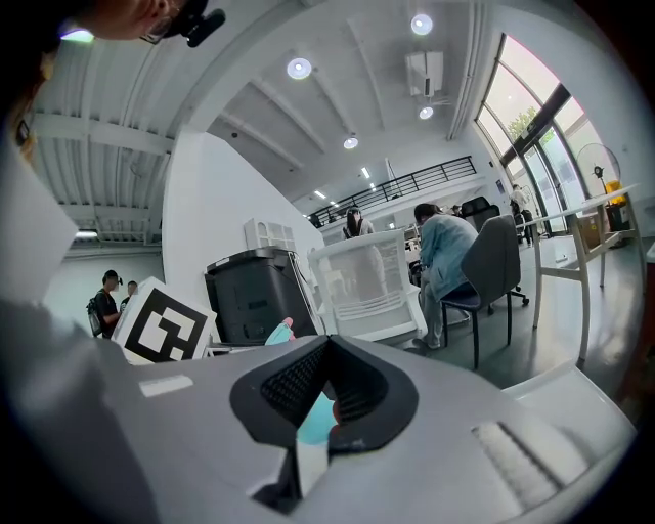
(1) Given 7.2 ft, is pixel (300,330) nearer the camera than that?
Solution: Yes.
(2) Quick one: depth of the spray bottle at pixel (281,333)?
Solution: Approx. 0.7 ft.
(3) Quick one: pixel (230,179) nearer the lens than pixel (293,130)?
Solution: Yes.
